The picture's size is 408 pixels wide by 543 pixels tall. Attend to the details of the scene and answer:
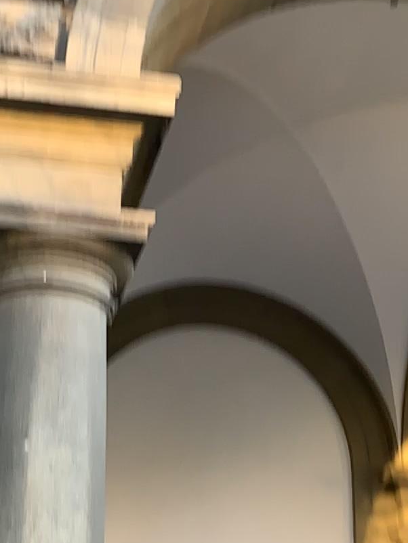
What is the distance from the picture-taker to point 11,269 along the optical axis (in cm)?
298

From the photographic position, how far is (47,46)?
319 centimetres

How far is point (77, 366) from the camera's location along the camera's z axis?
291cm

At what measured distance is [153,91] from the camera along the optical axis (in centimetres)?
317

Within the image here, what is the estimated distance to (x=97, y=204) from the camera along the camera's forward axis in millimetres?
3118

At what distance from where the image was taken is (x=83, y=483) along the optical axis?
2772 millimetres
